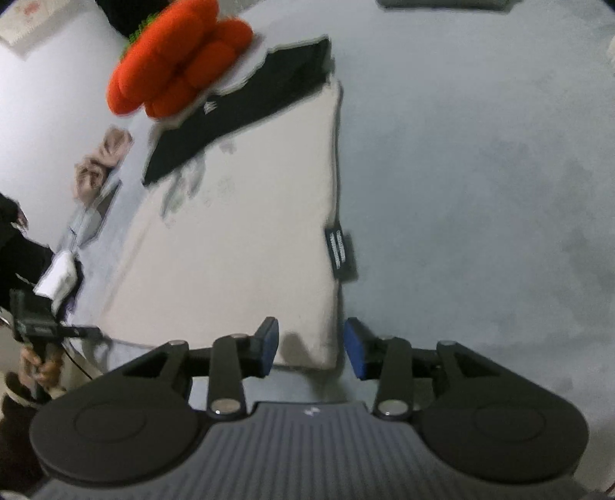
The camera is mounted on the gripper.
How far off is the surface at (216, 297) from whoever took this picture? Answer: about 232 mm
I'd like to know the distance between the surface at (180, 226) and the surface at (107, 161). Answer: about 775 mm
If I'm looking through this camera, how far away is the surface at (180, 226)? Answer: about 319 mm
